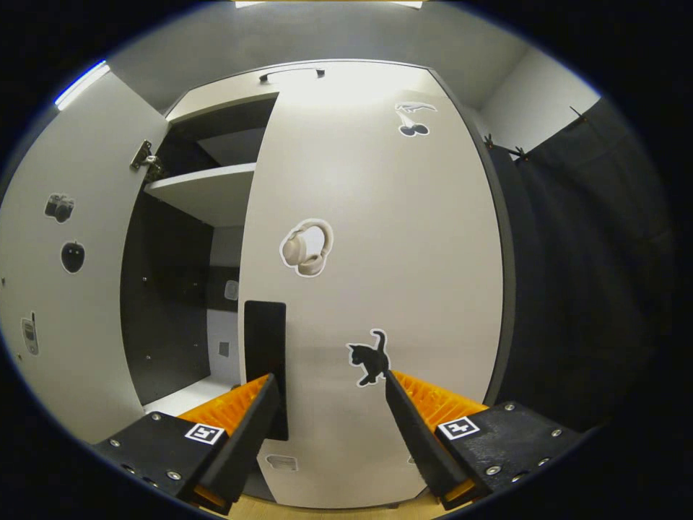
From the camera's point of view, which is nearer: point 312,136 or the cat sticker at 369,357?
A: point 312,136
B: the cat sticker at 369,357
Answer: B
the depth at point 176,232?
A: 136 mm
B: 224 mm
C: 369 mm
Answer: C
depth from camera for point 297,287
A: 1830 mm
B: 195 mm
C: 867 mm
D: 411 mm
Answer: B
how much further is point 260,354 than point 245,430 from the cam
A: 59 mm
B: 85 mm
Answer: B
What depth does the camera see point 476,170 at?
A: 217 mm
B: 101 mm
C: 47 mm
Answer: A
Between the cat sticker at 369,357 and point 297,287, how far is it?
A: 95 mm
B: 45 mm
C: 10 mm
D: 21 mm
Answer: A
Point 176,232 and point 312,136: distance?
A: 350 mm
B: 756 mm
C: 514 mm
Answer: A
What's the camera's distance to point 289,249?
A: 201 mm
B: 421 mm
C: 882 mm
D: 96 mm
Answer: A
